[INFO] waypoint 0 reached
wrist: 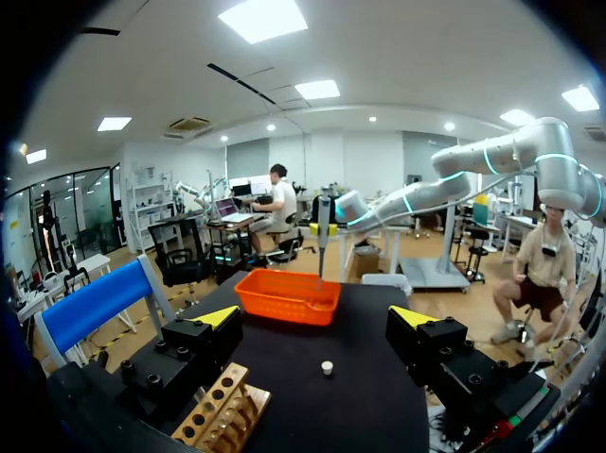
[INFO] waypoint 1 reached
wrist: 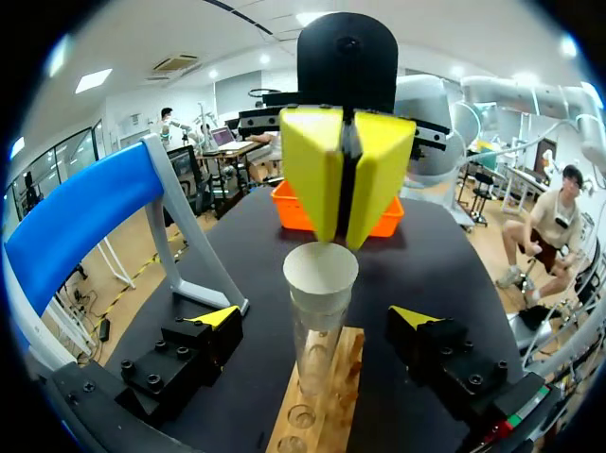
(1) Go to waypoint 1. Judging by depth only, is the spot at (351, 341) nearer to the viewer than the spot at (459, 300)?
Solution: yes
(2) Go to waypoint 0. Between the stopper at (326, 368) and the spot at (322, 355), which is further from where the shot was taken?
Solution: the spot at (322, 355)
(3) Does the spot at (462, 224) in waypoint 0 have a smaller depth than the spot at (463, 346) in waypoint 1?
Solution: no
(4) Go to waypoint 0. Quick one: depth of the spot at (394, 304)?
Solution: 1.9ft
